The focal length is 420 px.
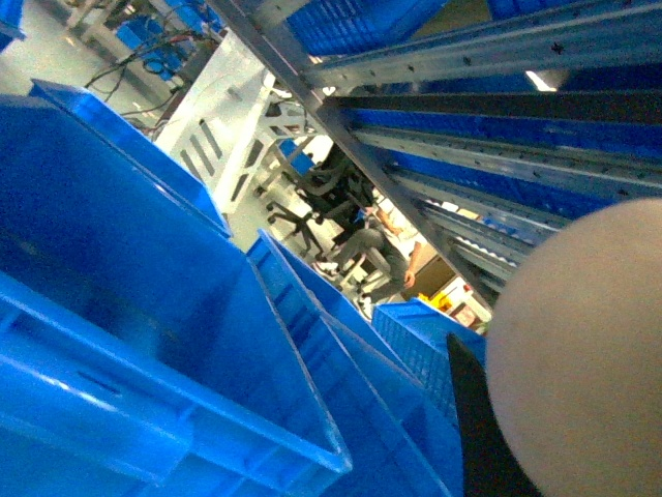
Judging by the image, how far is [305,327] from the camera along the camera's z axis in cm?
61.3

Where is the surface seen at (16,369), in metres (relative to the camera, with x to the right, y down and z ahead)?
(-0.120, 0.041, 0.154)

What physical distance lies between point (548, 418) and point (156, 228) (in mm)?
537

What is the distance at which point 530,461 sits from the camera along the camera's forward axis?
0.256 ft

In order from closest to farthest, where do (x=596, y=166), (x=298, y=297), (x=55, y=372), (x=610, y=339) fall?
(x=610, y=339)
(x=55, y=372)
(x=596, y=166)
(x=298, y=297)

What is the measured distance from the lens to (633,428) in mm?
67

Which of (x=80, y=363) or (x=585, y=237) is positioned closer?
(x=585, y=237)

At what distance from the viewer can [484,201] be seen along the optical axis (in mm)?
672

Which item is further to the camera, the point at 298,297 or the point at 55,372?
the point at 298,297

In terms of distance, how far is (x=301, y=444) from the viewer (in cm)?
24.2

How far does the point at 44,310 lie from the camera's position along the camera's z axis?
0.165 m

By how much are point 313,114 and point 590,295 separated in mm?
859

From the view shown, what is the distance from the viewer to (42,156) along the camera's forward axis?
1.544 ft

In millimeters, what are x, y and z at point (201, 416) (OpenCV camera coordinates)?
(-67, 76, 200)

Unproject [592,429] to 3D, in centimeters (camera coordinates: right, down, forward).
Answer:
(4.3, 2.9, 7.1)

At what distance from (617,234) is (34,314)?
0.193 m

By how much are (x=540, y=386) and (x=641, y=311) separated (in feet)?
0.070

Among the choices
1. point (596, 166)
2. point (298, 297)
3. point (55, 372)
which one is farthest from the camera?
point (298, 297)

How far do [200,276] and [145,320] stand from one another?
0.301 ft

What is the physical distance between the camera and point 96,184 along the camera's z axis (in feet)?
1.619

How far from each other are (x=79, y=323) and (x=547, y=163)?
449 millimetres

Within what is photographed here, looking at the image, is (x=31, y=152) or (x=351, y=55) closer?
(x=31, y=152)

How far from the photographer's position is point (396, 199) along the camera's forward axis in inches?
38.39
